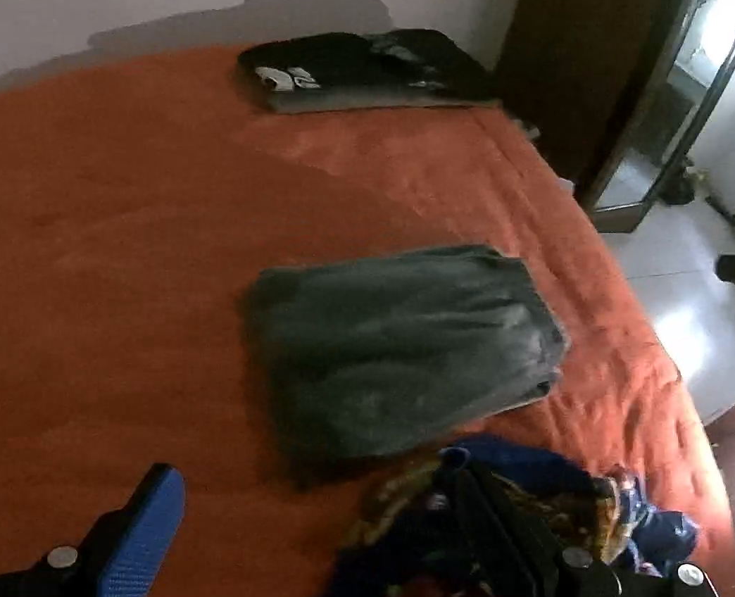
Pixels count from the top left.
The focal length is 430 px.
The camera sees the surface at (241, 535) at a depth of 0.35m.
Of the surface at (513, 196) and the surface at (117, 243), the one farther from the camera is the surface at (513, 196).
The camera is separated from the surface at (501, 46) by 1.51m.
